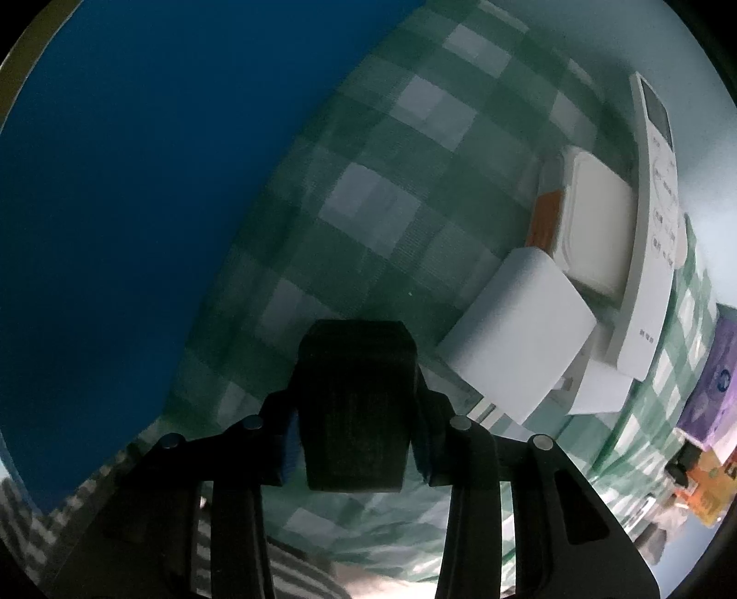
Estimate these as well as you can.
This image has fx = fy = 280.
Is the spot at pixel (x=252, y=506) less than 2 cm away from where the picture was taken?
no
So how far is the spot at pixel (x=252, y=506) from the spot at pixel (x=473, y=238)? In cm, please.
About 12.0 cm.
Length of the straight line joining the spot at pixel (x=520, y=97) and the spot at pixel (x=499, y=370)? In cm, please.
roughly 13.7 cm
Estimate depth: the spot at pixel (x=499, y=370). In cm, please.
It's 10.4 cm away.
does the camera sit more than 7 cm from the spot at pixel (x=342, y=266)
yes
